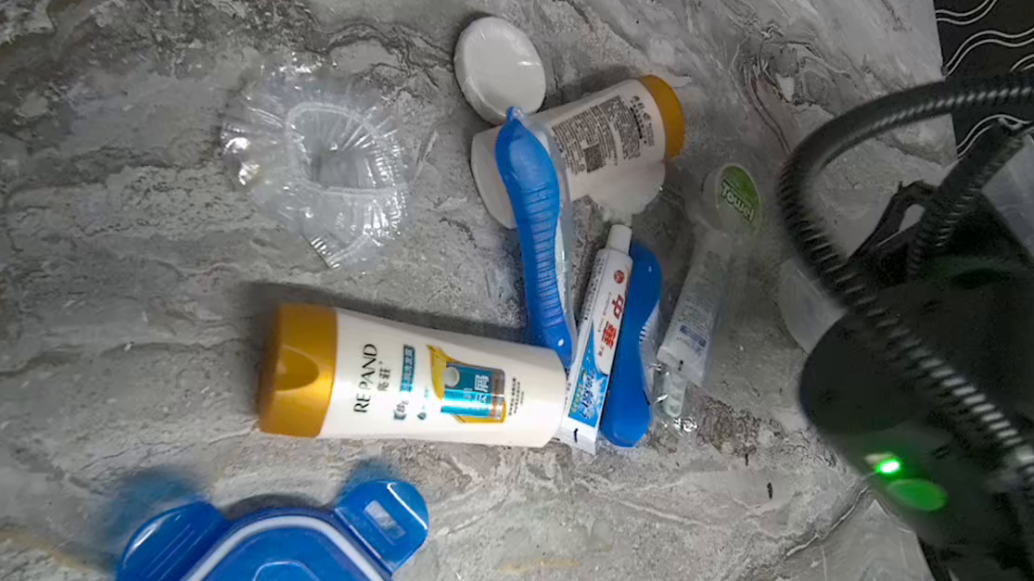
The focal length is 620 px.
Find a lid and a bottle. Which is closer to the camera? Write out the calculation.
Lid: at (497, 62), depth ≈ 28.3 cm
Bottle: at (355, 375), depth ≈ 21.4 cm
Depths: 21.4 < 28.3
Answer: bottle
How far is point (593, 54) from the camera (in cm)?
33.2
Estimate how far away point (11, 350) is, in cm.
17.8
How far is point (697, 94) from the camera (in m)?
0.380
